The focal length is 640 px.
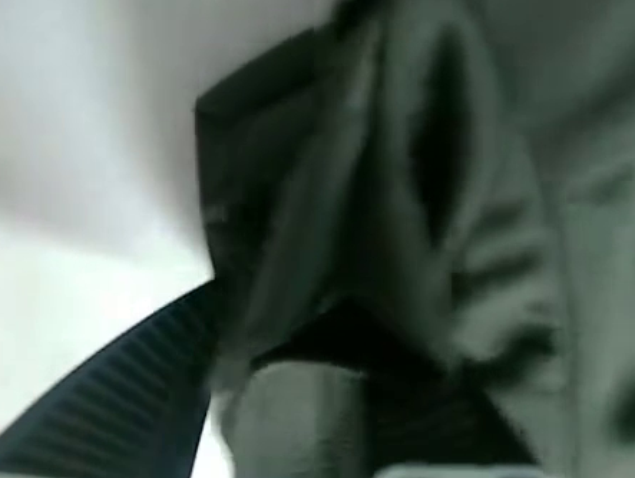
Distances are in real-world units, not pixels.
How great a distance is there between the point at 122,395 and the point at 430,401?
0.045 m

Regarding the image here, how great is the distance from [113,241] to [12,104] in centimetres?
2.5

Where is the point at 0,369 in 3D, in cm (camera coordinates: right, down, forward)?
(-6.5, 2.7, 13.1)

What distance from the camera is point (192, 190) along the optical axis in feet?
0.293

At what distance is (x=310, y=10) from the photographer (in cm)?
6.8

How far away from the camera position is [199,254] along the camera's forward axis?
0.319 feet

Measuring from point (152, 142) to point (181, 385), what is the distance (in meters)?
0.038

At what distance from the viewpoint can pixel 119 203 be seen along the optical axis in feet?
0.307

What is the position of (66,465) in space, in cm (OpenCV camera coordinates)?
(-3.2, 2.9, 8.3)

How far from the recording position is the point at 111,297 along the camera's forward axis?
0.109m

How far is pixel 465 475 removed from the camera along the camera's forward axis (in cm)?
8.1

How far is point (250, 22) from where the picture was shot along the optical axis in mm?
71

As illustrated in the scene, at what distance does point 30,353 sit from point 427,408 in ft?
0.255

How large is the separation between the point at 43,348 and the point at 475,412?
0.262 feet

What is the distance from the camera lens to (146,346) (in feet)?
0.347

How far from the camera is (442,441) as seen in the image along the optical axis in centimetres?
8.8

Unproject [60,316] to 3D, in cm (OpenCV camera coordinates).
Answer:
(-4.6, 1.4, 11.5)

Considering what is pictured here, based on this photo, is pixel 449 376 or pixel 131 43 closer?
pixel 131 43

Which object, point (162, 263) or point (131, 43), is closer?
point (131, 43)

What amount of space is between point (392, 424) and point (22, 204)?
6.4 centimetres

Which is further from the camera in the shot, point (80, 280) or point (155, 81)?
point (80, 280)
